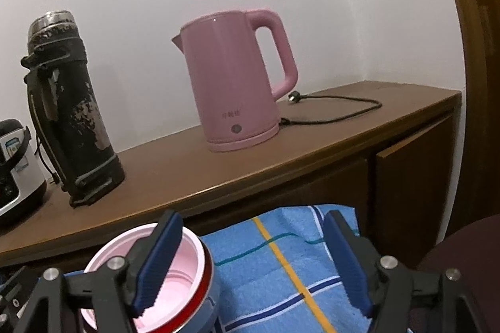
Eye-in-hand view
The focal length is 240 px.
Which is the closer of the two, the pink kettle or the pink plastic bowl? pink plastic bowl
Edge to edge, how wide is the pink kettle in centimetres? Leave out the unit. 18.6
